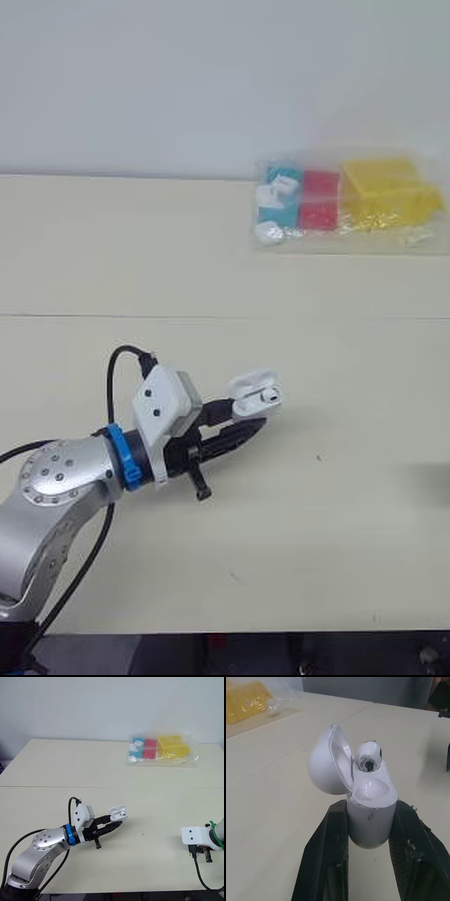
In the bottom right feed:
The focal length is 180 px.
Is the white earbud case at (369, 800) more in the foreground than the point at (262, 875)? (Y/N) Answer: Y
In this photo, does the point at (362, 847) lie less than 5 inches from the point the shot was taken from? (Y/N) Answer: Y
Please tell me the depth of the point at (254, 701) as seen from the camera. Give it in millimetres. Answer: Roughly 478 millimetres from the viewpoint.
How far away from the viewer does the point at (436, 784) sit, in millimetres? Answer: Around 255 millimetres.
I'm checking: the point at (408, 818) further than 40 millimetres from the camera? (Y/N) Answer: Y
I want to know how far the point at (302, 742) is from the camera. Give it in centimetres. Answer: Approximately 37.4 centimetres.
